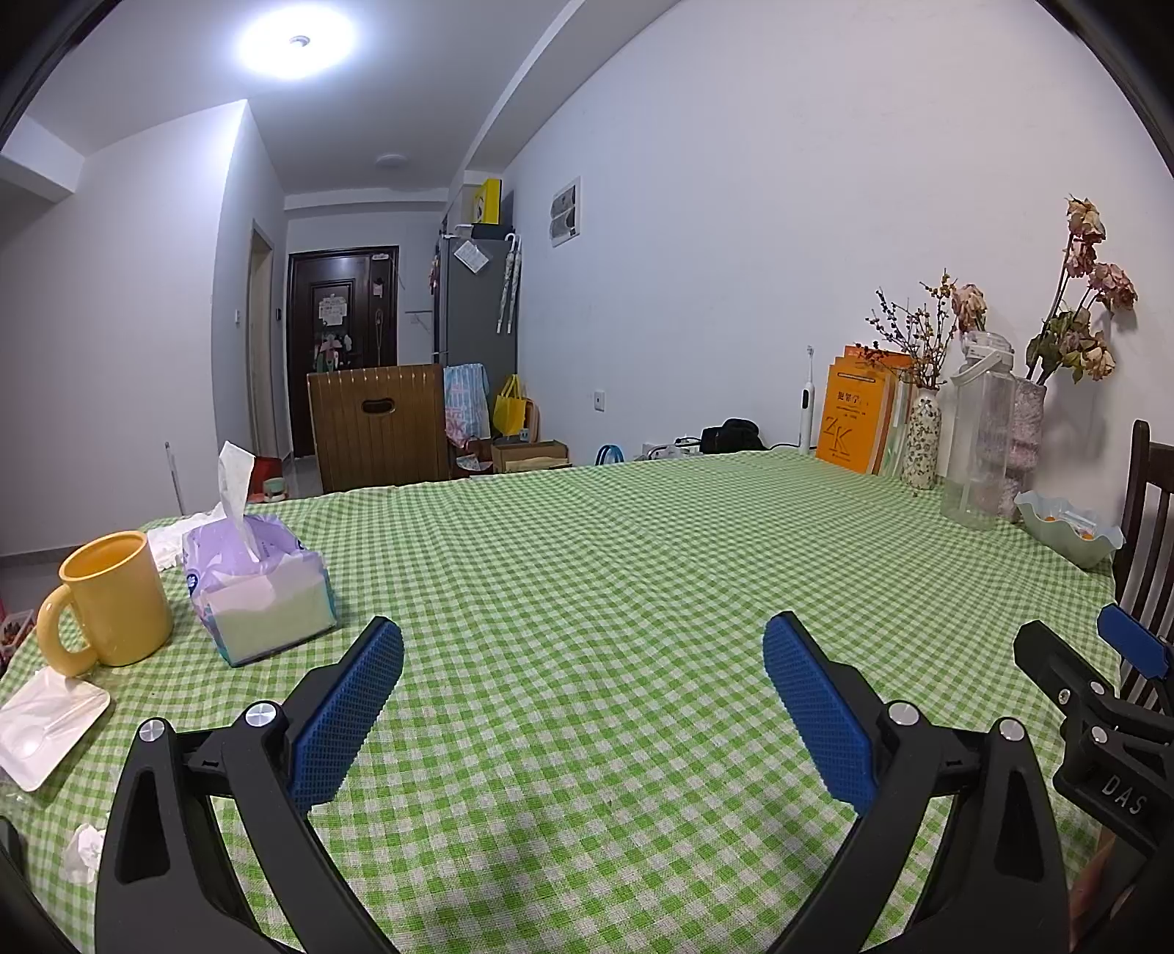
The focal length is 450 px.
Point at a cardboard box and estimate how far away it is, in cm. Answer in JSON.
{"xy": [548, 455], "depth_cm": 232.1}
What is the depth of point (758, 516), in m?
0.53
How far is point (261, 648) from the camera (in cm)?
23.9
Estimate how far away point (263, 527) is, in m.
0.29
